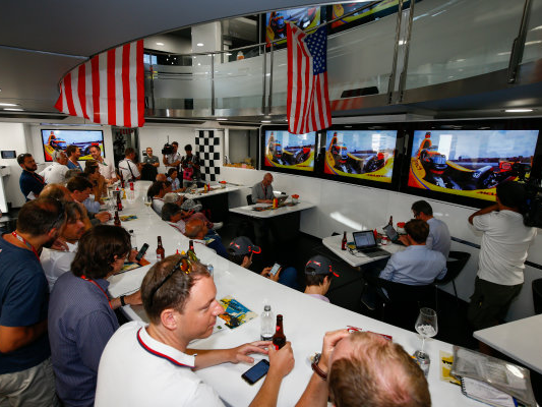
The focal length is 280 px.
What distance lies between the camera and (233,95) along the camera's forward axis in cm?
681

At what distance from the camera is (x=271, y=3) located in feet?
3.47

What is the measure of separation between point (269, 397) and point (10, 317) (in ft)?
4.70

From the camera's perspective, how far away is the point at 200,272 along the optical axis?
1.24 meters

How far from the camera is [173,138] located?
1228 cm

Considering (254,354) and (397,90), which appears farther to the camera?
(397,90)

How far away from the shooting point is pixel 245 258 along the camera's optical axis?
127 inches

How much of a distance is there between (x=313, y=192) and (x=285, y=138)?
159 centimetres

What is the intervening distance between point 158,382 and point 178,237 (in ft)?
9.14

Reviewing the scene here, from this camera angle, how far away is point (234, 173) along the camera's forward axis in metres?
8.47

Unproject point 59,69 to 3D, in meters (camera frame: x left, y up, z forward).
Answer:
(1.42, 0.90, 1.78)

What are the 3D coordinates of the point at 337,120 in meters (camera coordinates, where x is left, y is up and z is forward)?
(-1.41, 1.78, 6.01)

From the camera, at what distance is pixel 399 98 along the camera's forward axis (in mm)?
3856

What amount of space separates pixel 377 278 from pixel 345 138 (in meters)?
3.50

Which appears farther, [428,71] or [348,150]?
[348,150]

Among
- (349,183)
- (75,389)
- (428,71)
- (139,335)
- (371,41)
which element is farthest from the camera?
(349,183)

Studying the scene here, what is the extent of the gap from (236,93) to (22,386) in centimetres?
644

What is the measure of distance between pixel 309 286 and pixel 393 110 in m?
3.64

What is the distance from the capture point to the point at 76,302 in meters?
1.41

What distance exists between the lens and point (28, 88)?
2.43 meters

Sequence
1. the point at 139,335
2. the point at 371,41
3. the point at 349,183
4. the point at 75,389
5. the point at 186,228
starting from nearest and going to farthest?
the point at 139,335 → the point at 75,389 → the point at 186,228 → the point at 371,41 → the point at 349,183

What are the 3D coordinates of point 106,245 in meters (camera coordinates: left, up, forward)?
(1.00, -0.26, 1.63)

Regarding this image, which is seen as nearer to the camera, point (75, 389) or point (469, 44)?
point (75, 389)
